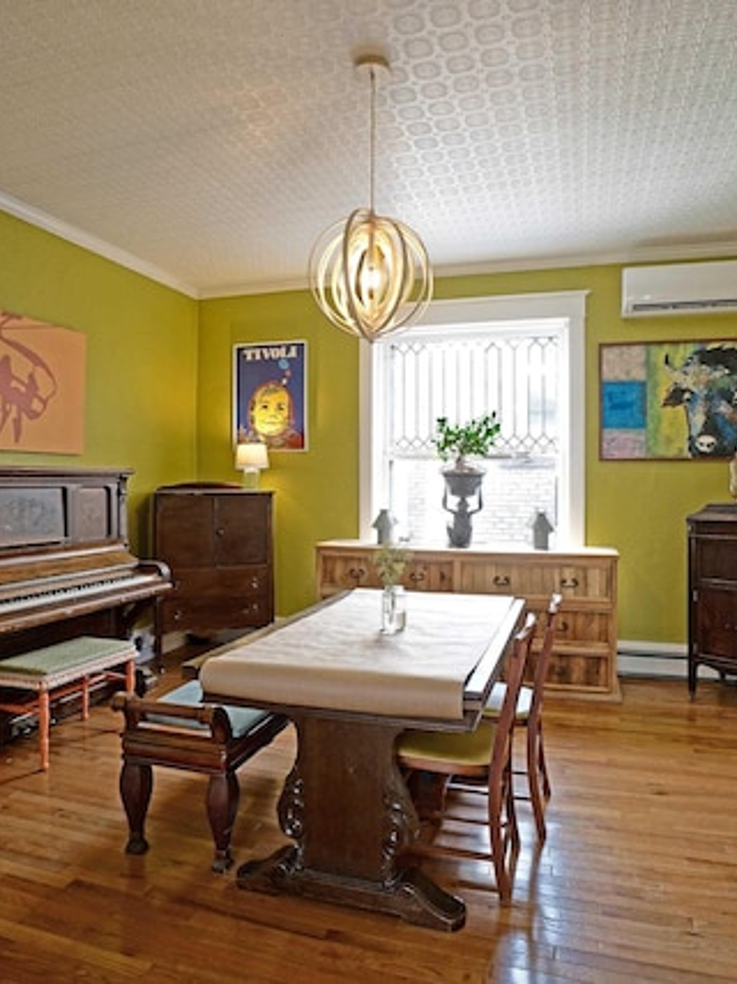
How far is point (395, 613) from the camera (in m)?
2.476
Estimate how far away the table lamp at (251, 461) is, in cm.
486.3
